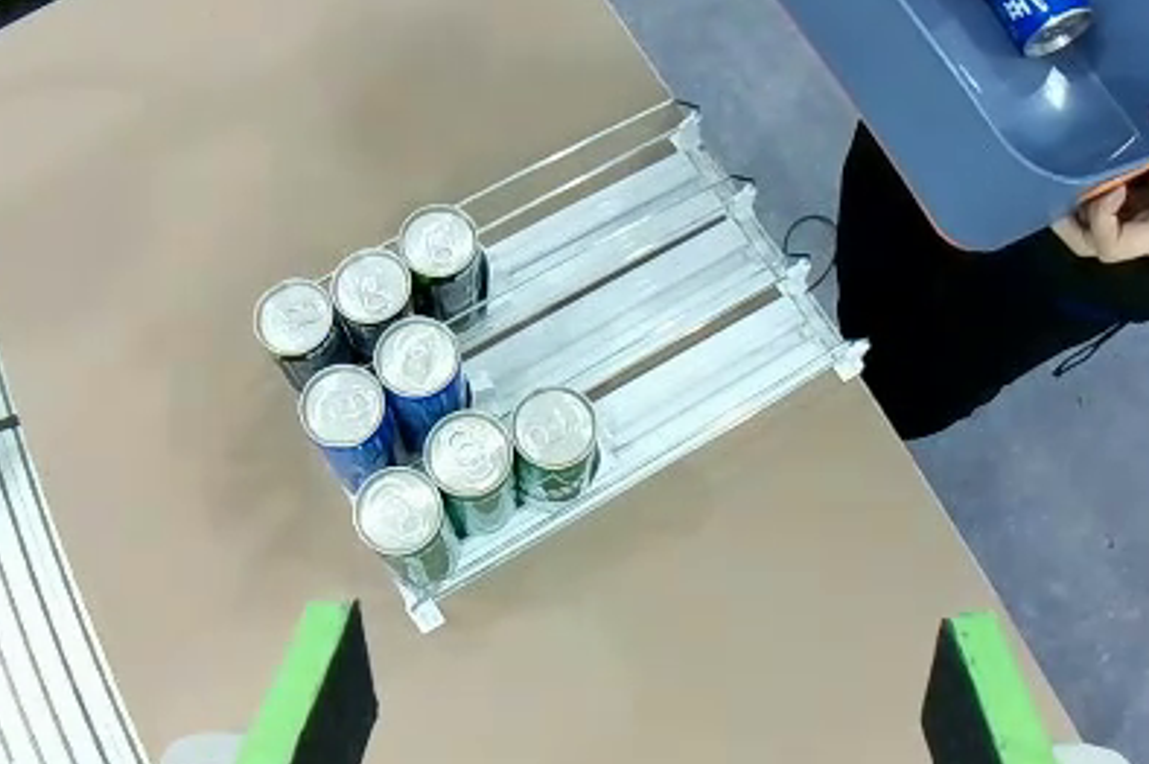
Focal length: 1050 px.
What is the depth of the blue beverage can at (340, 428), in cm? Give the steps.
Physical size ≈ 4.9 cm
Endpoints: (316, 445), (384, 400)
Size in the image = √((384 − 316)² + (445 − 400)²) = 82 px
Distance from the camera = focal length × physical size ÷ size in the image = 1050 × 4.9 ÷ 82 = 62.7 cm
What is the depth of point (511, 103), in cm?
85.1
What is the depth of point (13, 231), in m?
0.779
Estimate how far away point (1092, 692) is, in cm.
162.7
